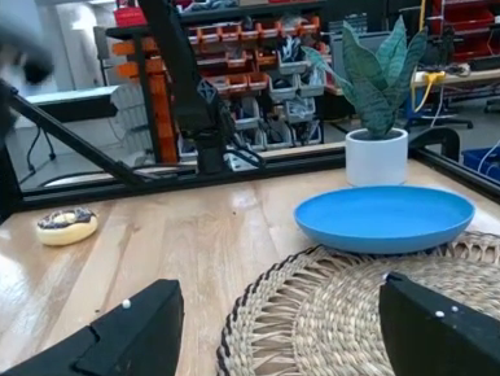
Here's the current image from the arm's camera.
Input: How far do the arm's fingertips sit from the plate at [372, 219]? (in millimeters) Answer in a sentence.
Output: The gap between the jaw tips and the plate at [372, 219] is about 434 millimeters.
